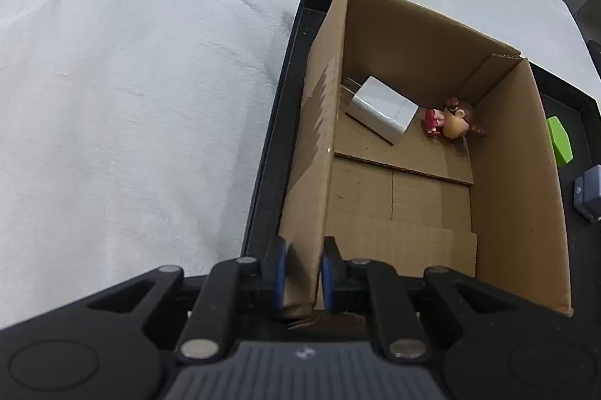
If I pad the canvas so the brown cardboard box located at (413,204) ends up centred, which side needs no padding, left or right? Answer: Left
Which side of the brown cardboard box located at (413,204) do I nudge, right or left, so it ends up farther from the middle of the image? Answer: Left
